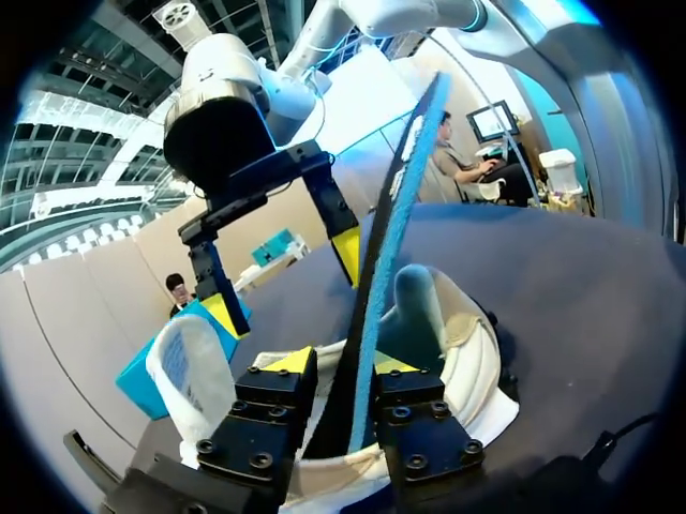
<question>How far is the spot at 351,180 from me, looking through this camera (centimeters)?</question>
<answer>207 cm.</answer>
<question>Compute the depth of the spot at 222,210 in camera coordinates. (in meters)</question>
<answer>0.16 m.</answer>
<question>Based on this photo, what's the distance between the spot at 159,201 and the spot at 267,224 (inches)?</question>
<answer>195 in.</answer>
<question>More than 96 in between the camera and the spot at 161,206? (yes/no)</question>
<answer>Yes.</answer>
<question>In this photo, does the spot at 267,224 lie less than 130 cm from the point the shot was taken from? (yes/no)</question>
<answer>No.</answer>
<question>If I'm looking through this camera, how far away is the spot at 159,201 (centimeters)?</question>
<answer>460 cm.</answer>
